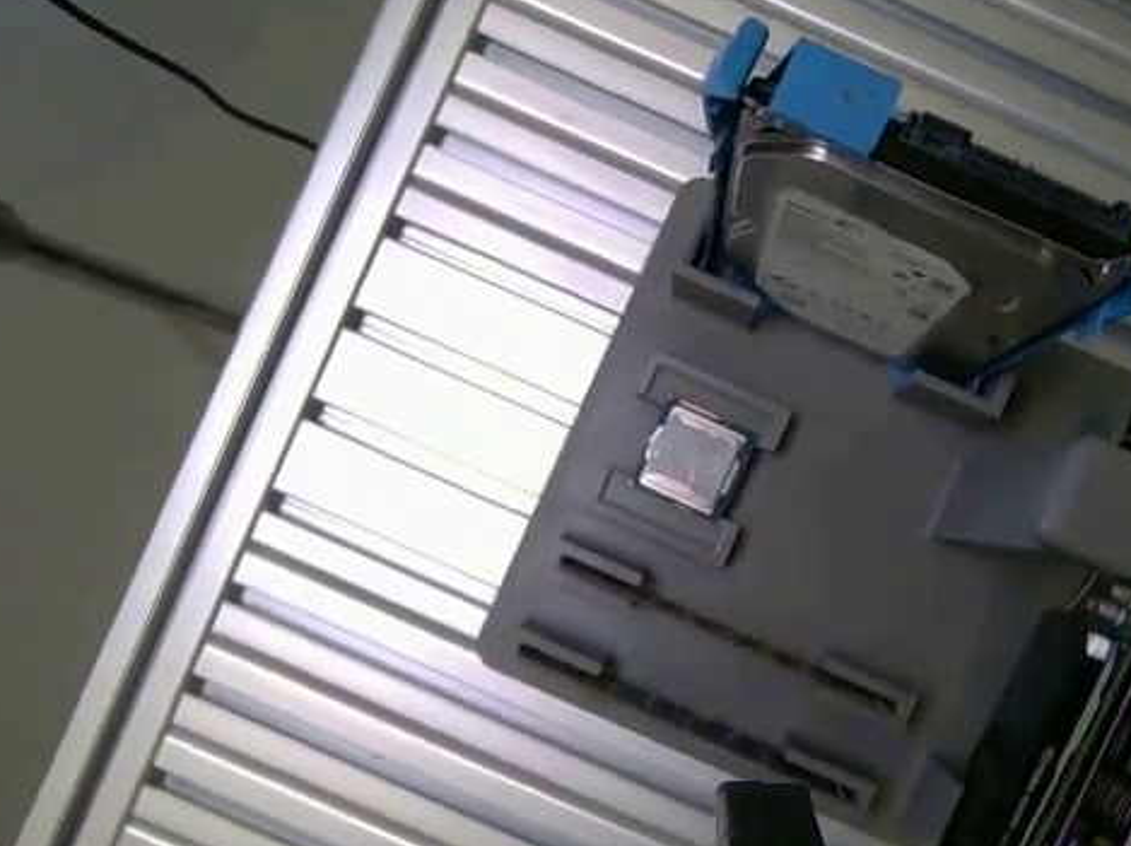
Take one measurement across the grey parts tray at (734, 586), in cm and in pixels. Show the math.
Real size ≈ 16.4 cm
Edges: (713, 763), (887, 377)
Apparent size = √((887 - 713)² + (763 - 377)²) = 423 px
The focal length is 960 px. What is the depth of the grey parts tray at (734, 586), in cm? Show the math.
Depth = focal length · real size / apparent size = 960 · 16.4 / 423 = 37.2 cm
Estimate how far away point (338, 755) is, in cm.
37.5
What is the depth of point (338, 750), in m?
0.375
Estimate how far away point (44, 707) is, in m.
1.171
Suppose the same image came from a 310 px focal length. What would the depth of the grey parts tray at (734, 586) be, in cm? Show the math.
Depth = focal length · real size / apparent size = 310 · 16.4 / 423 = 12.0 cm
